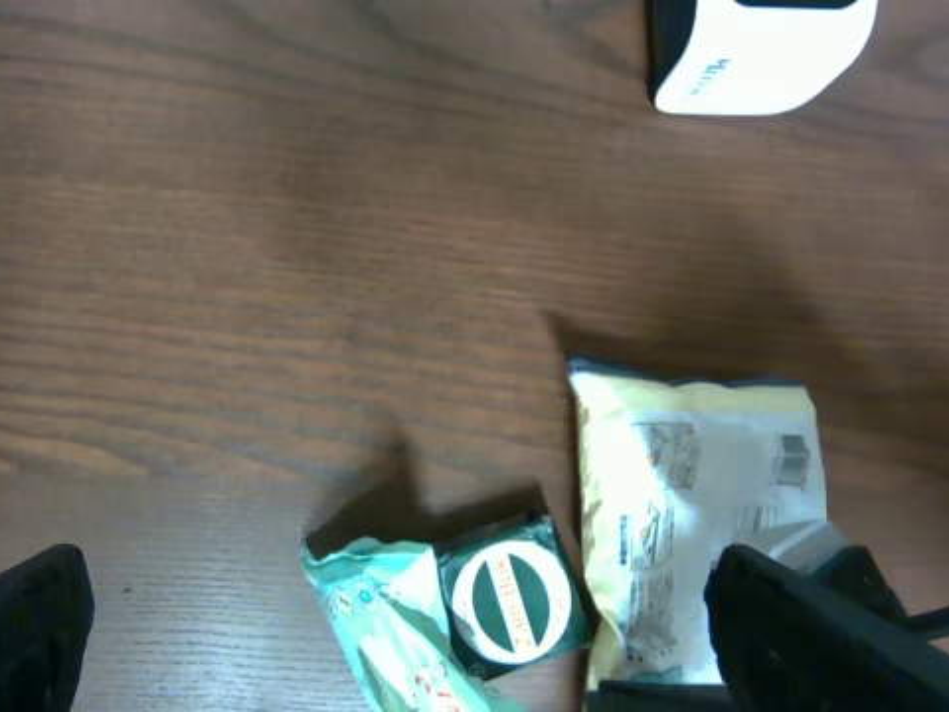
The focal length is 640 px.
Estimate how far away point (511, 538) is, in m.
0.297
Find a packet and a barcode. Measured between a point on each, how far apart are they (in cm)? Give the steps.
Packet: at (698, 451), depth ≈ 27.8 cm
Barcode: at (795, 453), depth ≈ 29.4 cm
Gap in the image plane ≈ 5.3 cm
Depth gap = 29.4 − 27.8 = 1.6 cm
Straight-line distance = √(gap in the image plane² + depth gap²) = √(5.3² + 1.6²) = 5.5 cm
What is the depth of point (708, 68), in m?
0.310
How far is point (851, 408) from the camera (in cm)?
34.5
